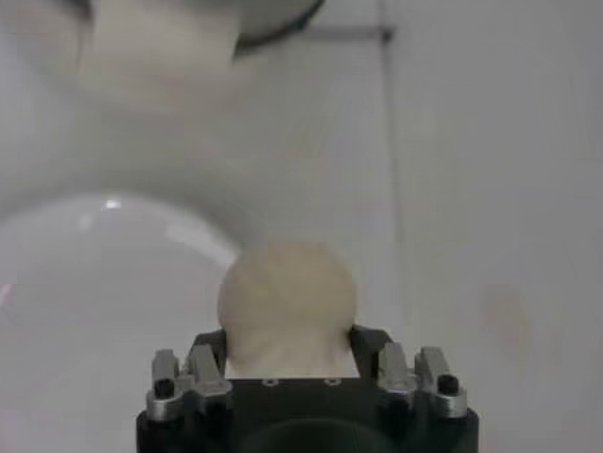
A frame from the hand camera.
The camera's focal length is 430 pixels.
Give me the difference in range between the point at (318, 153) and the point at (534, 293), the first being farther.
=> 8.9 cm
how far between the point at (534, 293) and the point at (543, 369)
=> 7.2 cm
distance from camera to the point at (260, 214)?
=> 47.4 cm
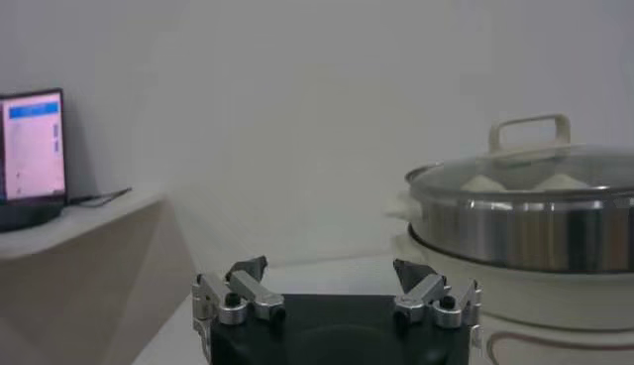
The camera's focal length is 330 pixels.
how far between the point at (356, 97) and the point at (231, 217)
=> 39.1 cm
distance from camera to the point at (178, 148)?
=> 74.1 cm
